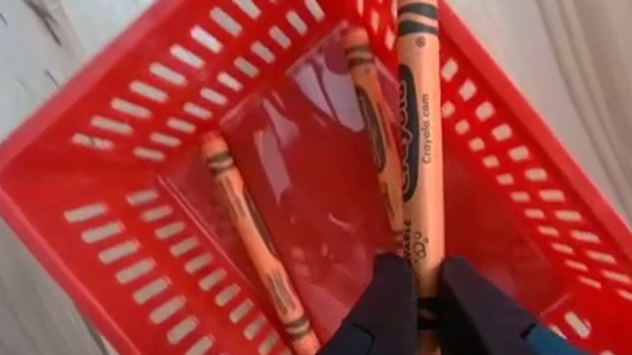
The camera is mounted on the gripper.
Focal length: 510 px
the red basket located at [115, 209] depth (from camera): 15 cm
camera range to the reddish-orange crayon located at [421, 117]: 10 cm
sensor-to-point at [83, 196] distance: 15 cm
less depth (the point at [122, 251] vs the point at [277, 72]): the point at [122, 251]
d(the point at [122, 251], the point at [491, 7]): 14 cm
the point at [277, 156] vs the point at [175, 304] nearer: the point at [175, 304]
